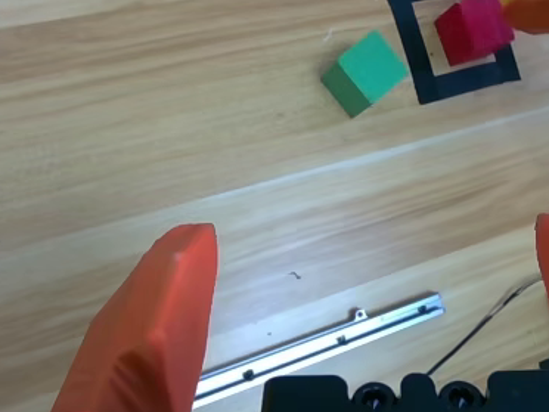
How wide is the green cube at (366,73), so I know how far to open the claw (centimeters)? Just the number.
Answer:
5.5
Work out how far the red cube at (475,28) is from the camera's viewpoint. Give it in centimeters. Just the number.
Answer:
43.5
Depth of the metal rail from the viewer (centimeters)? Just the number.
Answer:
40.5
